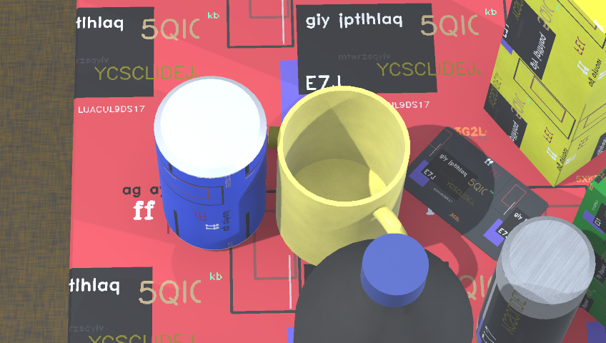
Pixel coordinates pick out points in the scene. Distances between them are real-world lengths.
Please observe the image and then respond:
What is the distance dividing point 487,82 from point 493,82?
0.048 m

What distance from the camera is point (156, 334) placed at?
3.651 feet

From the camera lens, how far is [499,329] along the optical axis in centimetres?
105.5

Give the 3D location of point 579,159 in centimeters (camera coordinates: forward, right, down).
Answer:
(114.5, 17.8, -0.8)

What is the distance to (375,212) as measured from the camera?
1056mm

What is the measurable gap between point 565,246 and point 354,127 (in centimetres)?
17.8

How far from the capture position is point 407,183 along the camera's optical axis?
3.799 feet

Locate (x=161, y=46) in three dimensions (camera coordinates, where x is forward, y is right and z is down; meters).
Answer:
(1.195, -0.095, -0.084)

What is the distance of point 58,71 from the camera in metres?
2.180

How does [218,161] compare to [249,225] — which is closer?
[218,161]

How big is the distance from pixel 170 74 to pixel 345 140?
13.5cm

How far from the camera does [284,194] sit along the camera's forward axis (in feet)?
3.527

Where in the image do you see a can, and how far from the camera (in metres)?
(537, 283), 0.989 metres

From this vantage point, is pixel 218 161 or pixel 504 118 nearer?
pixel 218 161

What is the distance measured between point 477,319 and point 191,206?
0.640ft

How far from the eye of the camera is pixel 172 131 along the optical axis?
103.5 centimetres

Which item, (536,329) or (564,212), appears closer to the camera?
(536,329)

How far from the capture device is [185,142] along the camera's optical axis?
1033mm
